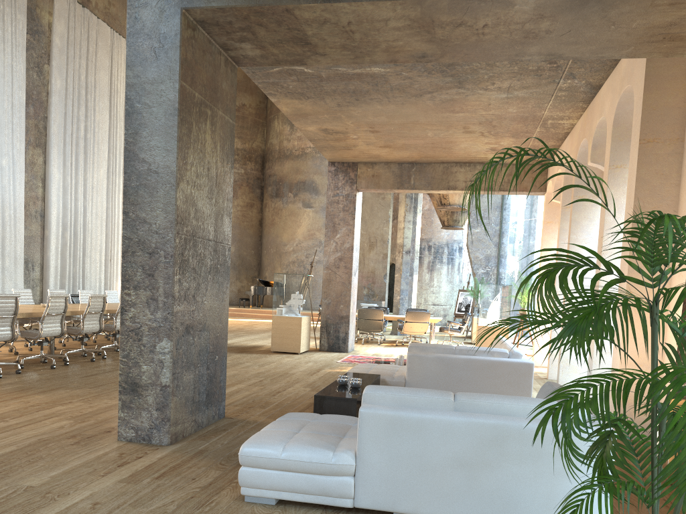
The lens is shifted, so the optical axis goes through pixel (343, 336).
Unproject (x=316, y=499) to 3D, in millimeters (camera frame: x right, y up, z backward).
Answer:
(-151, -932, -3360)

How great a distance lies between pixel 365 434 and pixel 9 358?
24.9ft

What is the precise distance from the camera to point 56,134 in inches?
607

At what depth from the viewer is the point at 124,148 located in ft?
14.6

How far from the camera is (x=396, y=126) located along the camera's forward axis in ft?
29.9

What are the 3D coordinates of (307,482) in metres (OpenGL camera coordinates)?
(-0.20, -0.83, -3.35)

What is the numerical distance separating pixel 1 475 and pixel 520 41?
4.81 m

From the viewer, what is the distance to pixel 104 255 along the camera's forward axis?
1792 centimetres

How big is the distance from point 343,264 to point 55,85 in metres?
9.56

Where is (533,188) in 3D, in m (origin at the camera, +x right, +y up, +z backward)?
(3.62, 2.82, -11.20)

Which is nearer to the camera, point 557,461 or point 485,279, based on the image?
point 557,461

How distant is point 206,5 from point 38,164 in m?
12.9

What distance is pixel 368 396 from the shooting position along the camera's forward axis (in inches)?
133

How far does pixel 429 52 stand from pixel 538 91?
305 centimetres

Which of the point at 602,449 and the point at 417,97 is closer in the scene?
the point at 602,449

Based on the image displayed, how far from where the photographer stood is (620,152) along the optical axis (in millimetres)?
6418

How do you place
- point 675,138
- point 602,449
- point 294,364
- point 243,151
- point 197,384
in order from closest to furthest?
point 602,449
point 197,384
point 675,138
point 294,364
point 243,151

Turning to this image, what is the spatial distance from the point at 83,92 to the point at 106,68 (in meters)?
1.53

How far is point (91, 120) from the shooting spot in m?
16.8

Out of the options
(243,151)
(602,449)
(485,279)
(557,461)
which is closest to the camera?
(602,449)

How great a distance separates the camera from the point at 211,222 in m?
5.05

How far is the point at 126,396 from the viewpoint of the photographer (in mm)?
4594
